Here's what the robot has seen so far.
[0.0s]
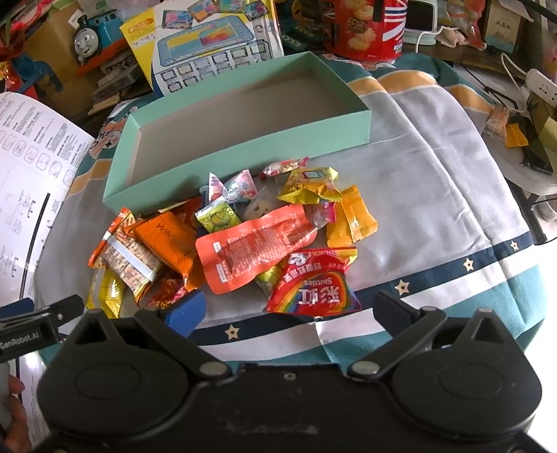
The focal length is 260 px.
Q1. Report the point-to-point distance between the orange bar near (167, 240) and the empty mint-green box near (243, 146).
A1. 5.6 inches.

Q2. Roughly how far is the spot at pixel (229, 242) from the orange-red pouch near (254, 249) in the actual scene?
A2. 1.1 inches.

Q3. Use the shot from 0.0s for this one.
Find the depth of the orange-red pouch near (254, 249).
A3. 9.7 inches.

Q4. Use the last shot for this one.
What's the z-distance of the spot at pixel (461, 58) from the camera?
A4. 18.4 inches.

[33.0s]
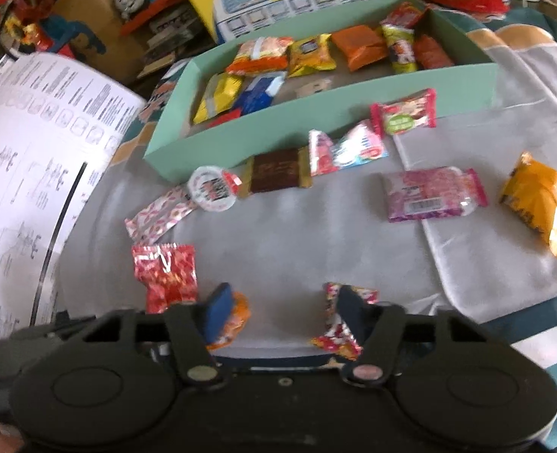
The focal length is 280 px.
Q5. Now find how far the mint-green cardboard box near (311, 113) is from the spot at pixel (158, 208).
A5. 8.0 inches.

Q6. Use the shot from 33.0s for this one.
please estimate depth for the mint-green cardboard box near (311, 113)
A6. 9.5 inches.

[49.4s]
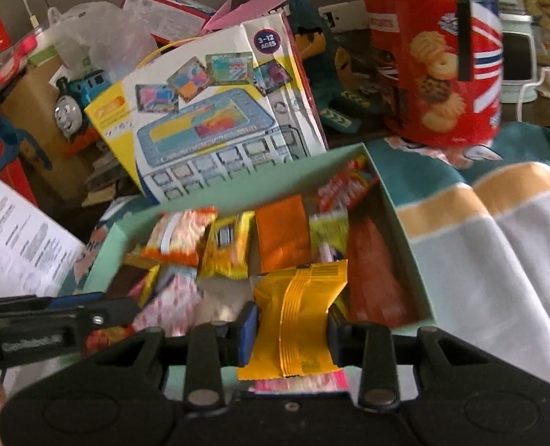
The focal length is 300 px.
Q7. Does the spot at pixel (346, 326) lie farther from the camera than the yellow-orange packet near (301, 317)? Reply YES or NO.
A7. NO.

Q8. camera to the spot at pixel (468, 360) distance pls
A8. 2.5 inches.

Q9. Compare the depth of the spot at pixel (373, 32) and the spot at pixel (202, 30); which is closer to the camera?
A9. The spot at pixel (373, 32).

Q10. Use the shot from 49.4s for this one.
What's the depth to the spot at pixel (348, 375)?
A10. 7.8 inches.

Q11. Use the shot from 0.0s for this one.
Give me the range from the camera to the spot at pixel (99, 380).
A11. 1.6 inches.

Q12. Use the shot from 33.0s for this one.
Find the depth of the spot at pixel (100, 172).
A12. 18.5 inches.

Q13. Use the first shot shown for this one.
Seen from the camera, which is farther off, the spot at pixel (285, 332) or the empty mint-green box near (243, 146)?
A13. The empty mint-green box near (243, 146).

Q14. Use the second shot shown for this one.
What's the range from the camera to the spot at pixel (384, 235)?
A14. 8.0 inches.

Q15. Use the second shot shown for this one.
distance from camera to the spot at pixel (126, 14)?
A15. 19.3 inches.

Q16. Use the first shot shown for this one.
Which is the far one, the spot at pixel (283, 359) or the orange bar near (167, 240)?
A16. The orange bar near (167, 240).

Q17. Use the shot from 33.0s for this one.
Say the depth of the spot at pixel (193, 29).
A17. 21.3 inches.

